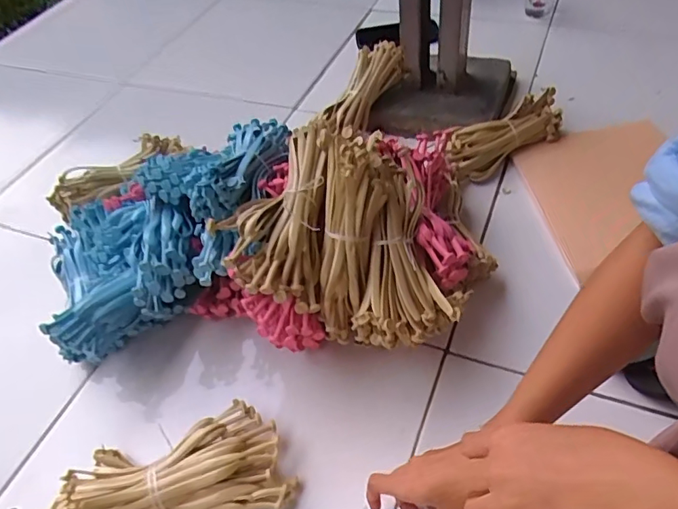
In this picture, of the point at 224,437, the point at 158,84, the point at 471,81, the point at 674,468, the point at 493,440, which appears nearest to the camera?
the point at 674,468

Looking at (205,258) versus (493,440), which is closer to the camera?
(493,440)

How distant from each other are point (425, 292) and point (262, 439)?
22.5cm

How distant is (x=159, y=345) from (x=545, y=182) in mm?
583

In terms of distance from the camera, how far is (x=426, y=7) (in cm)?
77.7

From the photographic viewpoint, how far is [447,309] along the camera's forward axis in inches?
20.24

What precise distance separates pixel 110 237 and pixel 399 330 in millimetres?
370

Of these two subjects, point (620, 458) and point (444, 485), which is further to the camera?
point (444, 485)

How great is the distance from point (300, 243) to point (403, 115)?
36.4 centimetres

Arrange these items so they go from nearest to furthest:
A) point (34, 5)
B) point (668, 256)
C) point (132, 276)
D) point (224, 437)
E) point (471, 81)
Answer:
point (668, 256)
point (224, 437)
point (132, 276)
point (471, 81)
point (34, 5)

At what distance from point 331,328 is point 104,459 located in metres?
0.275

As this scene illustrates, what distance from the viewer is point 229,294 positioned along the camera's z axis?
0.629 meters

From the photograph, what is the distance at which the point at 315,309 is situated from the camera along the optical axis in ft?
1.704

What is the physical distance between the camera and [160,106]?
1.070 meters

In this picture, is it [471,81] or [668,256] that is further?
[471,81]

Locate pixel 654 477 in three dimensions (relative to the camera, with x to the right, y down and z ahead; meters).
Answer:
(0.151, 0.107, 0.235)

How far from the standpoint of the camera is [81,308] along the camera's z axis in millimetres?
572

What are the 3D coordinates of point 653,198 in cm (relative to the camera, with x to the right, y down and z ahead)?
(20.5, -3.6, 31.8)

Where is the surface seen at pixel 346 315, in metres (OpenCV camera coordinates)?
(0.009, 0.064, 0.538)

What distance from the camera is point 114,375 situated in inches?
26.51

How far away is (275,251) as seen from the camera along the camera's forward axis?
0.514 meters

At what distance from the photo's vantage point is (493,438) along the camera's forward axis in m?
0.305

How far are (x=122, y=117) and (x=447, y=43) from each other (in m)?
0.673
